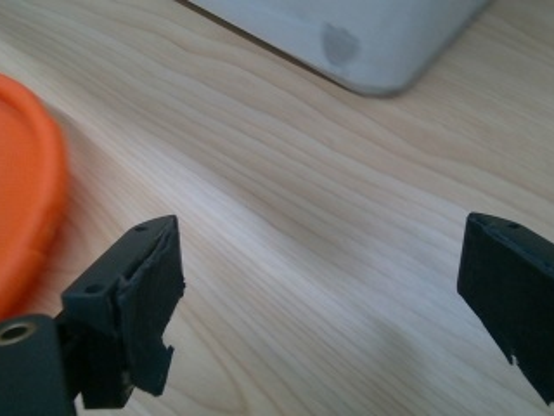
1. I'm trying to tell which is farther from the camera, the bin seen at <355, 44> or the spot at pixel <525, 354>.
The bin seen at <355, 44>.
